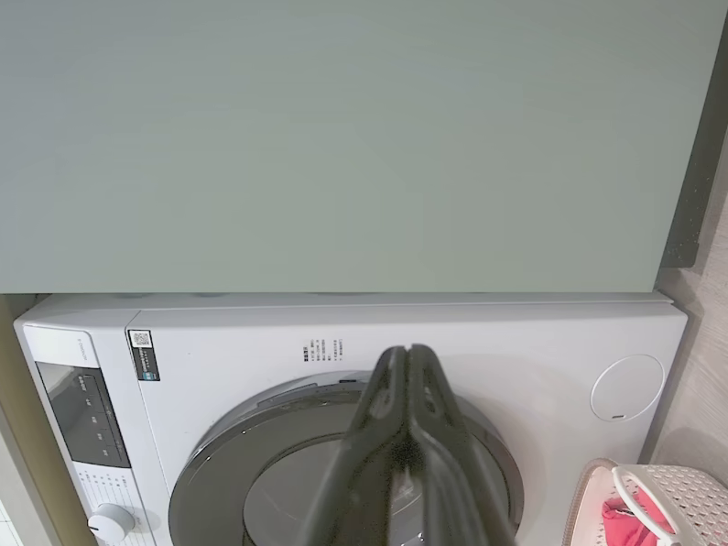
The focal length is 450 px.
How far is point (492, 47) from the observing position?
48.3 cm

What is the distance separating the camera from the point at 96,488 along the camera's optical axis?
640 mm

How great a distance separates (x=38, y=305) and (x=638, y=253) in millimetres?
762

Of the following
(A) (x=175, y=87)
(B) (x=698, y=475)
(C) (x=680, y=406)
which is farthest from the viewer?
(C) (x=680, y=406)

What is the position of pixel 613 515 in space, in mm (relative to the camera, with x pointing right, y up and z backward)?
(376, -363, -603)

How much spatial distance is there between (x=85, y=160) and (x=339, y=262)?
280 millimetres

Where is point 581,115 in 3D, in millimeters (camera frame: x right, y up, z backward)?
(247, 178, -507)

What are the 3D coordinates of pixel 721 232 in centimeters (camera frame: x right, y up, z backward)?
(49.1, 5.9, -57.6)

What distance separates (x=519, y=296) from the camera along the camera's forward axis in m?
0.59

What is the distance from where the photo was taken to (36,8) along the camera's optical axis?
45.8 cm

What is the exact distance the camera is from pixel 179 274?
0.54m

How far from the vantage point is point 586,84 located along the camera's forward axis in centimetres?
49.7

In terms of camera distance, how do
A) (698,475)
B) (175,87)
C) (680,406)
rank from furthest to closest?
(680,406), (698,475), (175,87)

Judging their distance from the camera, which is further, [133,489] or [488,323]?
[133,489]

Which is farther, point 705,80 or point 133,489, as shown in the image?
point 133,489

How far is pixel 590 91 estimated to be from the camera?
1.638 feet

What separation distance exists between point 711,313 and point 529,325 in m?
0.27

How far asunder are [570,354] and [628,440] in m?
0.21

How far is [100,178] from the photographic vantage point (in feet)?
1.66

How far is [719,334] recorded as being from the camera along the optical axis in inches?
22.28

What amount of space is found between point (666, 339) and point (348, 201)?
485mm

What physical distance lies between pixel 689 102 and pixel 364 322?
1.518ft

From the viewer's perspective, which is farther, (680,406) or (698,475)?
(680,406)
